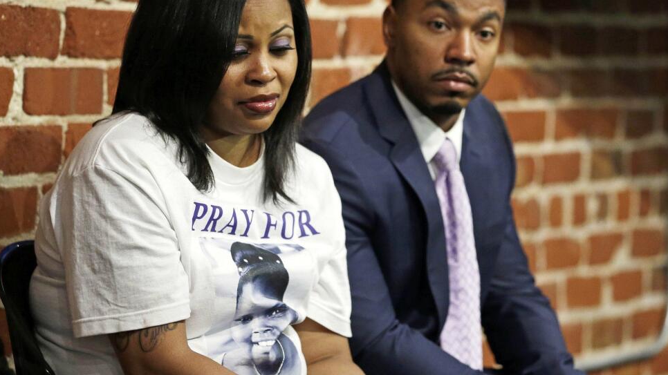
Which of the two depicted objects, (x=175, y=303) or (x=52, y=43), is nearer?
(x=175, y=303)

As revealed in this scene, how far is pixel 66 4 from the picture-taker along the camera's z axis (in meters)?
4.15

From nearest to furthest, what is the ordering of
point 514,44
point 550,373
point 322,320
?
point 322,320 < point 550,373 < point 514,44

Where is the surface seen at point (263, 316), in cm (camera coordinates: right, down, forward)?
(-11, 20, 354)

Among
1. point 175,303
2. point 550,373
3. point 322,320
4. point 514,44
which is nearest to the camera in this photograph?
point 175,303

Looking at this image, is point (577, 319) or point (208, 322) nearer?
point (208, 322)

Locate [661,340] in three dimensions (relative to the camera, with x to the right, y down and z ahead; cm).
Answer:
(99, 46, 688)

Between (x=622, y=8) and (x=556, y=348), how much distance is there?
2.06 meters

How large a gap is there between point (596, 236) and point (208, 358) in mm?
3342

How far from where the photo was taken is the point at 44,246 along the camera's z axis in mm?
3332

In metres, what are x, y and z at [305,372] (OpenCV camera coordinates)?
(-0.05, 0.30, 3.71)

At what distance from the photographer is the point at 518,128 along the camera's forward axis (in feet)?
19.6

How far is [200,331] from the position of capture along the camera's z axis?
3393mm

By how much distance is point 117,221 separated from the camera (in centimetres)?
315

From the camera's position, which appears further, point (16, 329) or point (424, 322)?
point (424, 322)

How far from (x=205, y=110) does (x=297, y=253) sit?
311mm

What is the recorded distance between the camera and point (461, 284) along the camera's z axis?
4.46m

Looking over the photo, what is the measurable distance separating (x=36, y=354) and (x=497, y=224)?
1687 mm

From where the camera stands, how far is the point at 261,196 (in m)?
3.60

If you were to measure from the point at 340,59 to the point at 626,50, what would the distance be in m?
1.62

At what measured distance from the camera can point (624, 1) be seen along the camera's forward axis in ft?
21.5

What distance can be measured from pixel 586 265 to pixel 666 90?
2.28ft

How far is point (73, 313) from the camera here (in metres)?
3.17
